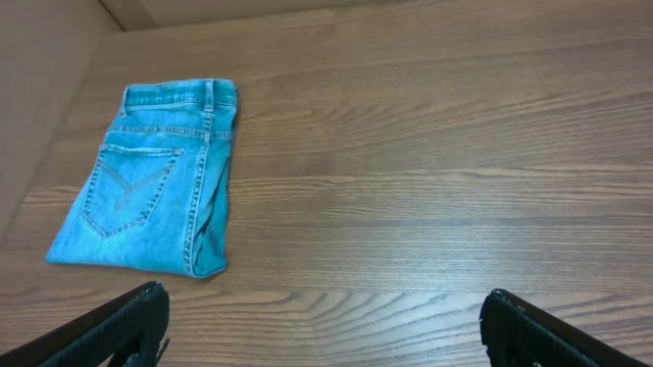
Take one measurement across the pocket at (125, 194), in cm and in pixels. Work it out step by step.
True size ≈ 13.5 cm
Edge pixels: (112, 235), (141, 148)
Size in the image = √((141 - 112)² + (235 - 148)²) = 92 px
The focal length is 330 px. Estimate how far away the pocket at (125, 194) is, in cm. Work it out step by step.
Distance from the camera = focal length · true size / size in the image = 330 · 13.5 / 92 = 48.4 cm
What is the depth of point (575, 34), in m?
0.529
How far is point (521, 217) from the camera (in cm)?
40.7
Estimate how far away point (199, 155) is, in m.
0.469
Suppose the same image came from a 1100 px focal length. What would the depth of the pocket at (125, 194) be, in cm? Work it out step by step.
Distance from the camera = focal length · true size / size in the image = 1100 · 13.5 / 92 = 161.4 cm
